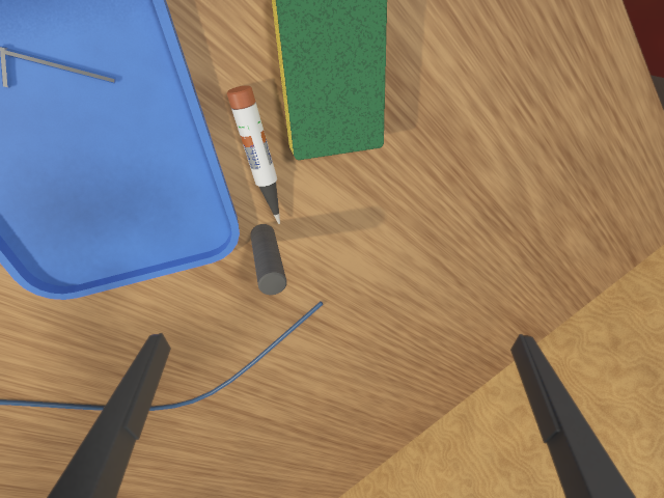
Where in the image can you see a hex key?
(44,61)

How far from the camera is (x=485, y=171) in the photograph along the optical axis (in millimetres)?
369

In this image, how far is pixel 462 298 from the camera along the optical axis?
0.464m

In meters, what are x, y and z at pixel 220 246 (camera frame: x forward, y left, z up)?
(0.338, 0.098, 0.002)

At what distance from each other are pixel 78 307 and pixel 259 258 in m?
0.178

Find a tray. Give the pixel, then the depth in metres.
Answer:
[104, 151], 0.274 metres

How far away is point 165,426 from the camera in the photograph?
45.9 centimetres

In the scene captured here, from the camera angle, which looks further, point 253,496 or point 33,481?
point 253,496

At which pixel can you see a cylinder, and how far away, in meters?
(268, 260), 0.294 meters

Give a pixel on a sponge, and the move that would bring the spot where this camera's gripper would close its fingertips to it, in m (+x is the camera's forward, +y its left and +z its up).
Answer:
(332, 74), offset (0.145, 0.002, 0.145)

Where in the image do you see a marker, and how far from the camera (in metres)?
[255,143], 0.282 metres

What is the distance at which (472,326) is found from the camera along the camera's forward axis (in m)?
0.500

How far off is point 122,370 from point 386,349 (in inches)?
11.58

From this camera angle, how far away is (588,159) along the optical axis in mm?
393

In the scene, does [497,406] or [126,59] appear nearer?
[126,59]

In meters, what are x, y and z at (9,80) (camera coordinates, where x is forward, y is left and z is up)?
(0.236, 0.197, 0.103)

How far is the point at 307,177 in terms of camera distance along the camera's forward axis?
0.327 meters

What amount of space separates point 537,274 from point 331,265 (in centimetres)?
26.9

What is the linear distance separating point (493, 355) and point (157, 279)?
454 millimetres

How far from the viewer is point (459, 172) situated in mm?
363

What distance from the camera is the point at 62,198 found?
0.284m

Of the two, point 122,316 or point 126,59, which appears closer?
point 126,59
